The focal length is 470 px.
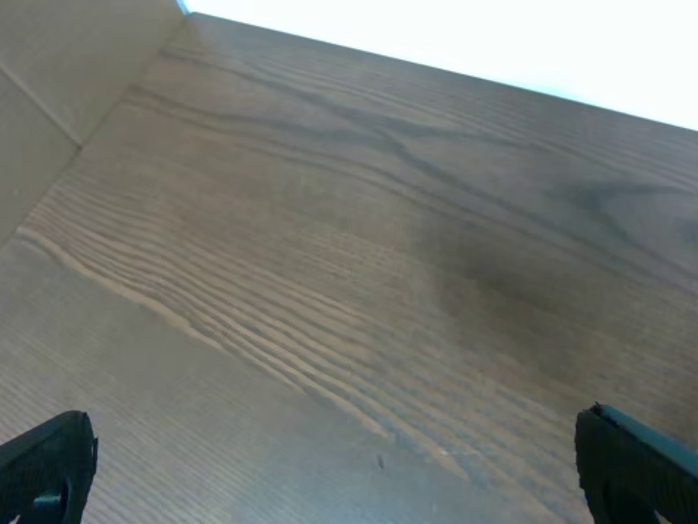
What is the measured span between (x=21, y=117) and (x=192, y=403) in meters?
0.339

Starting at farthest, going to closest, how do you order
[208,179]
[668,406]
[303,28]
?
[303,28], [208,179], [668,406]

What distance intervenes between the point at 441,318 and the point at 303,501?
17.5 cm

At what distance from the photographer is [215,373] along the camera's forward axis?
40.1 cm

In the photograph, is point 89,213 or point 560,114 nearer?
point 560,114

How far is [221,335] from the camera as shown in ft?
1.360

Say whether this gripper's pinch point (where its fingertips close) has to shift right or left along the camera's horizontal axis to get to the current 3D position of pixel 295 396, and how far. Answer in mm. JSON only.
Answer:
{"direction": "left", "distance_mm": 42}

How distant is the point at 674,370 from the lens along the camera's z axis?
0.340 meters

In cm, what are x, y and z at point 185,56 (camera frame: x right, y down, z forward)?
(-20.0, -25.2, 57.5)

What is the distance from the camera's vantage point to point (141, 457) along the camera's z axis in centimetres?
38.2

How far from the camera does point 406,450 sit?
0.350 metres

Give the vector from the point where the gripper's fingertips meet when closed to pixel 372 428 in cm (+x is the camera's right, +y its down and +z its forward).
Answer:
(1.9, 9.3, 26.5)

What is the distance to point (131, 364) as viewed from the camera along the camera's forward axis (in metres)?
0.418

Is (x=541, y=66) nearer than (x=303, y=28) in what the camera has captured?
Yes

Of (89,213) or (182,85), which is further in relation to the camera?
(182,85)

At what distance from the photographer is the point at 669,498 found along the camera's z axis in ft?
0.226

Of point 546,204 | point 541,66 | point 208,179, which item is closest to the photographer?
point 546,204

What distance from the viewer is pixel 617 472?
82 mm

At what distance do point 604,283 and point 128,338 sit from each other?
0.412 metres

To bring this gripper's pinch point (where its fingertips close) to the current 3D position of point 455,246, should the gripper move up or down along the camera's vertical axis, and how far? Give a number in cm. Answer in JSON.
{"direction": "up", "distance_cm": 4.7}

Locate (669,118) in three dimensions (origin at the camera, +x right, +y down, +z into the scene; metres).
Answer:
(0.289, -0.129, 0.421)

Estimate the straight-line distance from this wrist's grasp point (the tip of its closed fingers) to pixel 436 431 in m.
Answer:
0.280

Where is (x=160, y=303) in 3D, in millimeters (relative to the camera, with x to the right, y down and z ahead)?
(-175, 39, 439)

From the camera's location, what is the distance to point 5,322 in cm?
46.0

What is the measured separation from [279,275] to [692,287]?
0.336m

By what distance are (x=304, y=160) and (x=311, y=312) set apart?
0.161m

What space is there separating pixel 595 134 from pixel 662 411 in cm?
24.5
